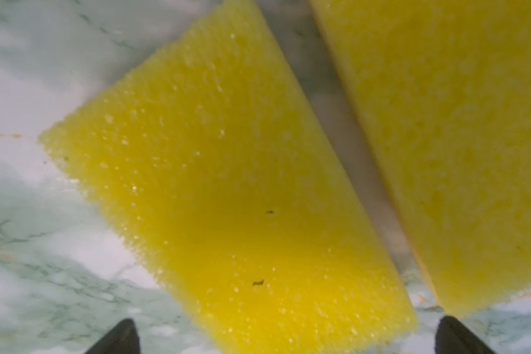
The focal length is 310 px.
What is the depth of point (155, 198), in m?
0.091
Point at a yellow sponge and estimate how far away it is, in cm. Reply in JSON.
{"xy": [199, 153], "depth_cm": 8.7}
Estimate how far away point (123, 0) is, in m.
0.091
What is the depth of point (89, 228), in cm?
11.9
